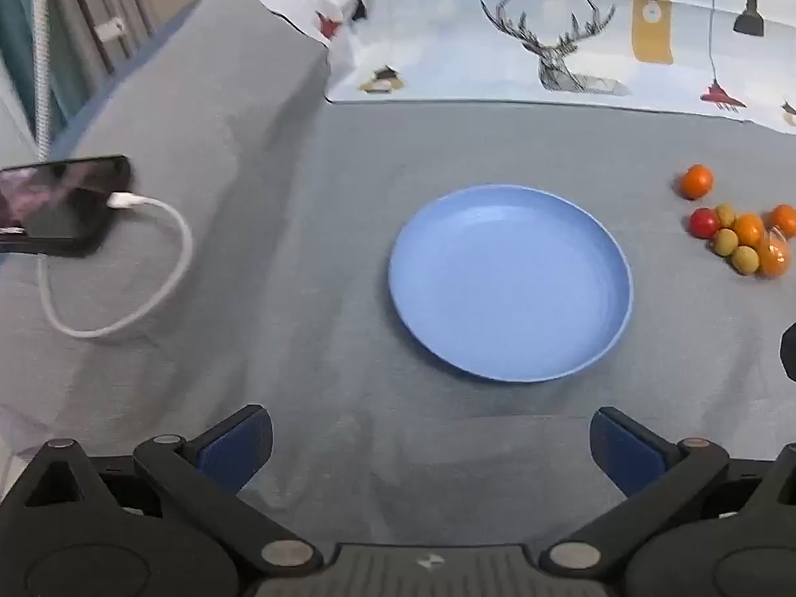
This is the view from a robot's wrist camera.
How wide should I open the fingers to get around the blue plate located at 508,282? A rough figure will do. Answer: 20 centimeters
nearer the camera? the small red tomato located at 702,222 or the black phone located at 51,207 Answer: The black phone
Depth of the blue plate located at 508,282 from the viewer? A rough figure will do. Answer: 41 centimeters
